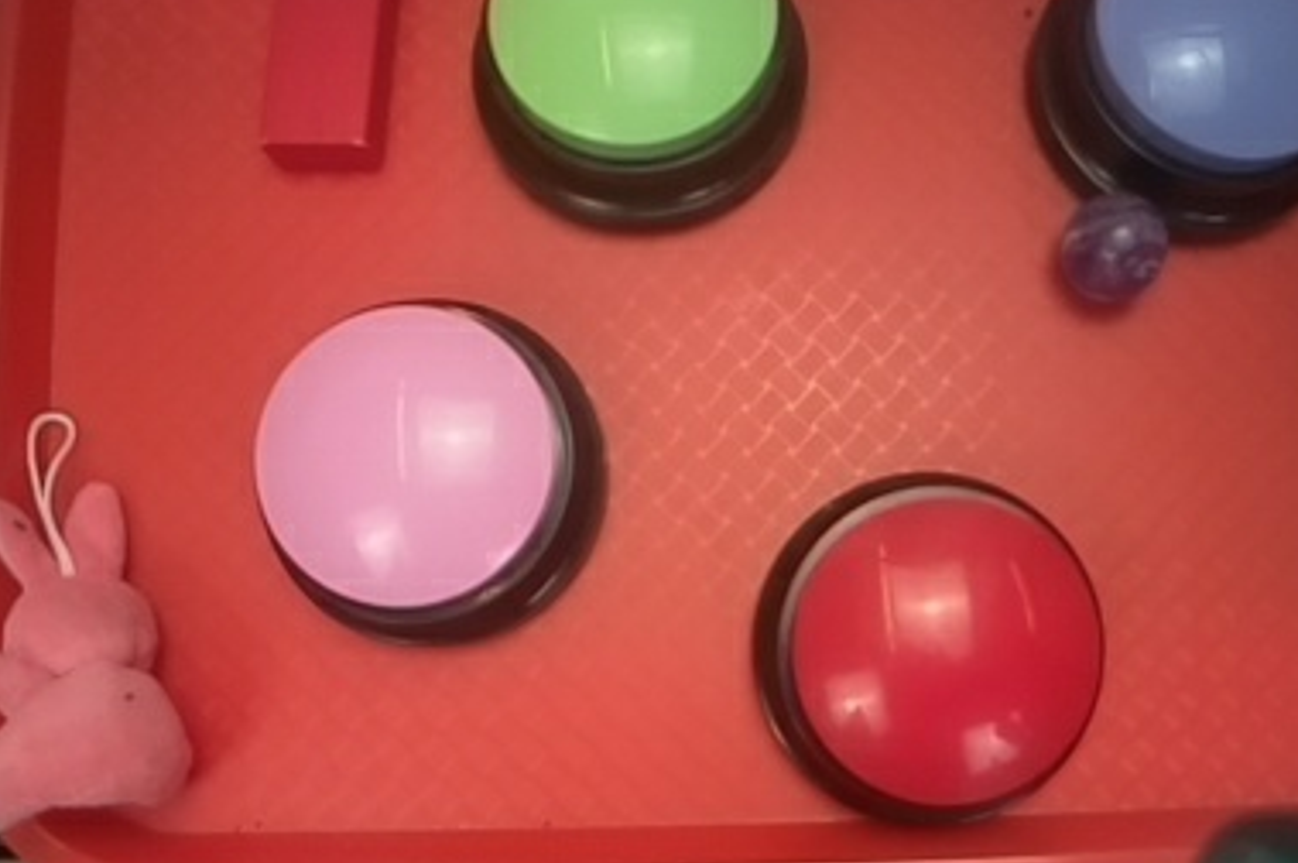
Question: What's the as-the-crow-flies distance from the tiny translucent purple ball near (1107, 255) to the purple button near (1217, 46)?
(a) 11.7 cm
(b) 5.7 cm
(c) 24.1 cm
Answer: (b) 5.7 cm

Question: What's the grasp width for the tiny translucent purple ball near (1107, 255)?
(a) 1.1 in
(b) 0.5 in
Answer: (a) 1.1 in

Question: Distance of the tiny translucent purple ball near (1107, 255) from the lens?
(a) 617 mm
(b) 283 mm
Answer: (b) 283 mm

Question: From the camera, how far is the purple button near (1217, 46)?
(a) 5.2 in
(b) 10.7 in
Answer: (b) 10.7 in

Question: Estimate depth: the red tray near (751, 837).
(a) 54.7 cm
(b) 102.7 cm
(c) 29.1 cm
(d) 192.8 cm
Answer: (c) 29.1 cm

